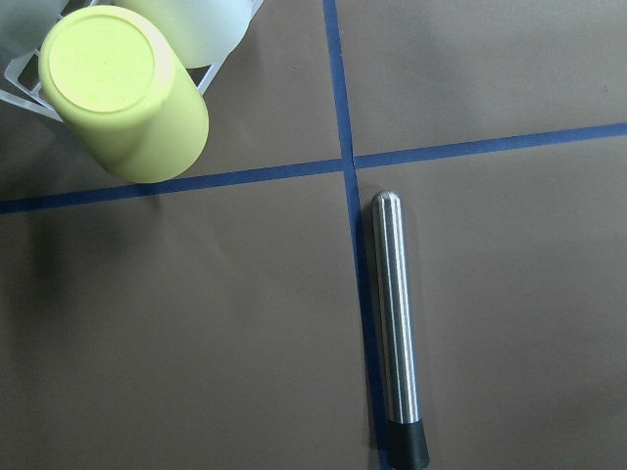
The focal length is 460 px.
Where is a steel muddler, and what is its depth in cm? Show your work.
Location: (394, 324)
Edges: (378, 332), (411, 329)
Size in the image = sqrt((411 - 378)**2 + (332 - 329)**2) = 33 px
Physical size ~ 2.6 cm
Distance from the camera = focal length * physical size / size in the image = 460 * 2.6 / 33 = 36.2 cm
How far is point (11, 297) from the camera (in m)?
0.35
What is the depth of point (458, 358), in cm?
35.7
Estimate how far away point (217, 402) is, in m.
0.36
